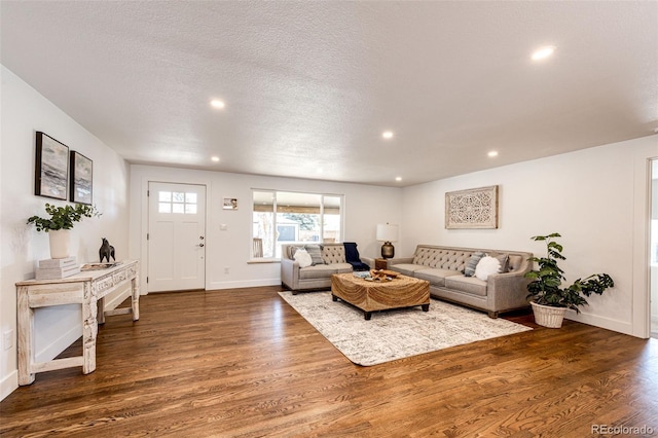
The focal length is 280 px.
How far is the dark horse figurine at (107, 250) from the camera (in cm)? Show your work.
Edge pixels: (104, 237), (106, 262)
Real span: about 27.8 cm
Apparent span = sqrt((106 - 104)^2 + (262 - 237)^2) = 25 px
Depth = focal length * real span / apparent span = 280 * 27.8 / 25 = 311.4 cm
